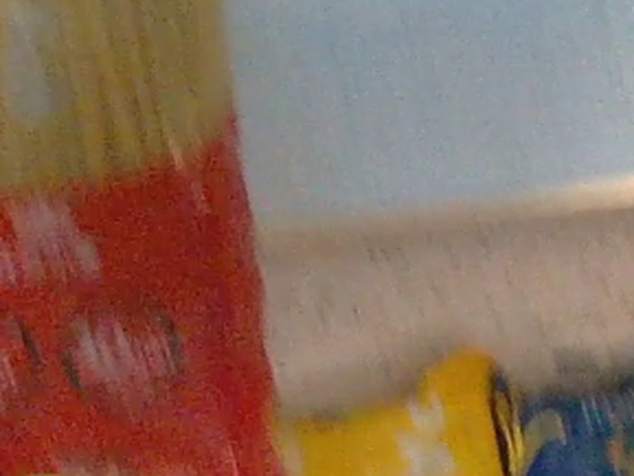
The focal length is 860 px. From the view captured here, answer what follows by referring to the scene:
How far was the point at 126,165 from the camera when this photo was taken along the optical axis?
176mm

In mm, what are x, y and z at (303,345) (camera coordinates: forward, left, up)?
(269, 3, -33)

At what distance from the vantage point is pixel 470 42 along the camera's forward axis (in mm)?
237

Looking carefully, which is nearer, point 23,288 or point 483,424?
point 23,288

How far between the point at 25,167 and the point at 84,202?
1.4cm

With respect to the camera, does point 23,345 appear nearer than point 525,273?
Yes

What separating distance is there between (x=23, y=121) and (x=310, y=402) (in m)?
0.127

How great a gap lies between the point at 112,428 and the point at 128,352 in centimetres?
1.4

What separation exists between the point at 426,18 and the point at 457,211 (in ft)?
0.184

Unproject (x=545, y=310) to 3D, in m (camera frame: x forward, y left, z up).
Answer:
(0.286, -0.078, -0.025)

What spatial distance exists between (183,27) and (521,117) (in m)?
0.096

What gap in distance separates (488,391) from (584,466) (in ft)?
0.114

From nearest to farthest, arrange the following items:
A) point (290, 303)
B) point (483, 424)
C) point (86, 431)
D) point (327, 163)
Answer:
point (86, 431) < point (327, 163) < point (483, 424) < point (290, 303)

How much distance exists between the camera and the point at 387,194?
0.219 meters

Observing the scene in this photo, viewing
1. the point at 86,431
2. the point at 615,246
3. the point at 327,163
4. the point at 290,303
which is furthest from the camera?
the point at 615,246

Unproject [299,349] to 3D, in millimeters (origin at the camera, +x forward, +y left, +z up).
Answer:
(269, 5, -35)

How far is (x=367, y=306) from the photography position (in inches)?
10.89

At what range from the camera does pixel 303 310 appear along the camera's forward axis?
273mm

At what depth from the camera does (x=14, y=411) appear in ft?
0.531

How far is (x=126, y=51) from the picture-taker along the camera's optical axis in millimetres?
185

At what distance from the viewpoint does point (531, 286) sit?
288 mm

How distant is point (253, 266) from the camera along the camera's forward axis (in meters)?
0.182
